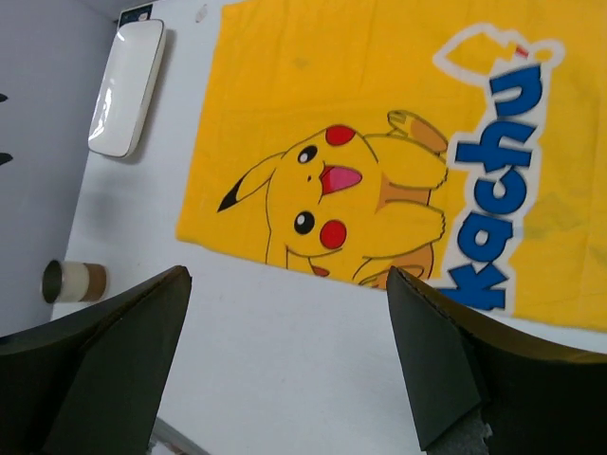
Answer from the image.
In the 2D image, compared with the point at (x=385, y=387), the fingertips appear higher.
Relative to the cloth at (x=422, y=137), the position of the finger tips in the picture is lower.
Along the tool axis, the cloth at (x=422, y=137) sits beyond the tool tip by 0.247 meters.
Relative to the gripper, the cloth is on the right.
